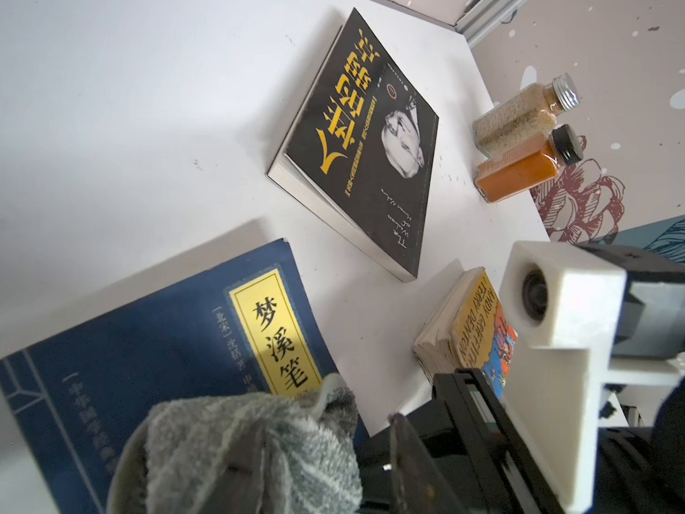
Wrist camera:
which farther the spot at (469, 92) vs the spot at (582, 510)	The spot at (469, 92)
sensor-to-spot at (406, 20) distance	42.0 centimetres
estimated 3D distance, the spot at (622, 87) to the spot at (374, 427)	61.0 centimetres
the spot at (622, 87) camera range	49.8 centimetres
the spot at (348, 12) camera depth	33.4 centimetres
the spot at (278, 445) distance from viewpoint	9.7 centimetres
